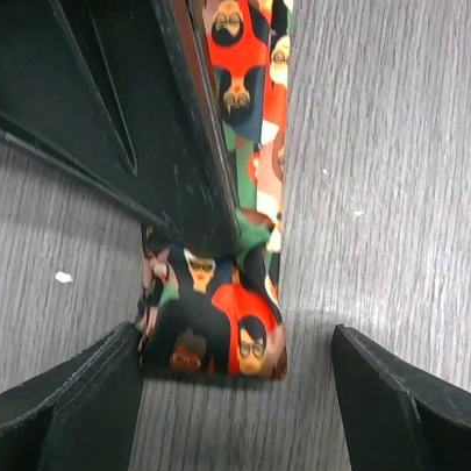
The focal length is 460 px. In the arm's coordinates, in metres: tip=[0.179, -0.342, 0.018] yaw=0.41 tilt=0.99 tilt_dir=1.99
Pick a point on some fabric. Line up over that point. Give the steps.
Fabric: pixel (208, 313)
Going straight down, the gripper lands at: (239, 337)
Offset right in the image ~ -0.009 m
Offset up in the image ~ 0.007 m
Image right, in the arm's axes = (cos(yaw), sin(yaw)) = (cos(0.41), sin(0.41)) = (0.917, 0.399)
Image up, in the arm's axes = (-sin(yaw), cos(yaw)) = (-0.399, 0.917)
Move = offset right * image right + offset up * image up = -0.009 * (0.917, 0.399) + 0.007 * (-0.399, 0.917) = (-0.011, 0.003) m
New position = tip + move = (0.179, -0.342) + (-0.011, 0.003) = (0.168, -0.339) m
Distance to move = sqrt((-0.011)**2 + 0.003**2) = 0.011 m
Lined up before the move (within 0.02 m)? 0.011 < 0.02, so yes
